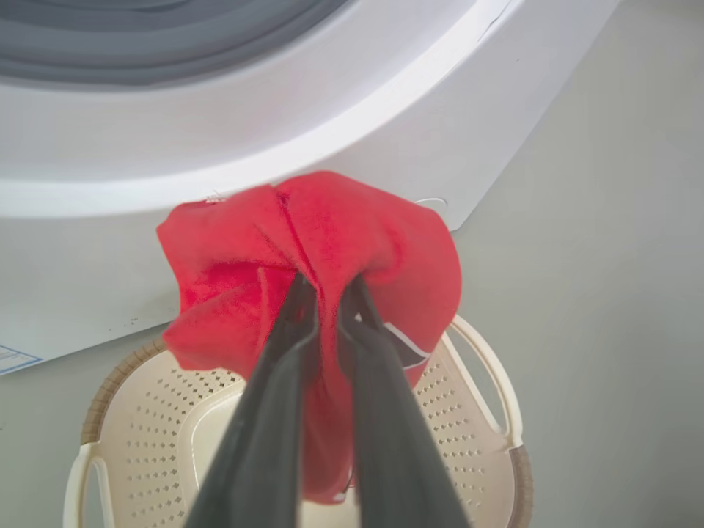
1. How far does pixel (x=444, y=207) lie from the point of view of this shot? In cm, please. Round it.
41
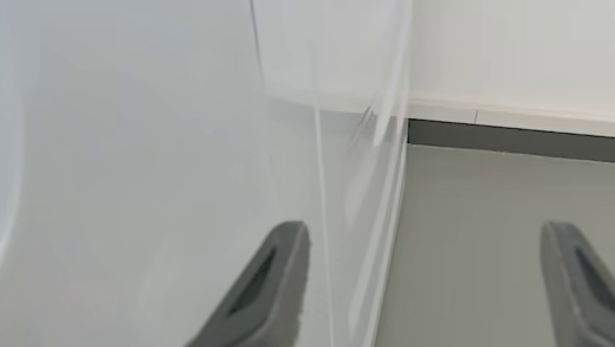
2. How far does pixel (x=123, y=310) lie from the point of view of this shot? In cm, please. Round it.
24
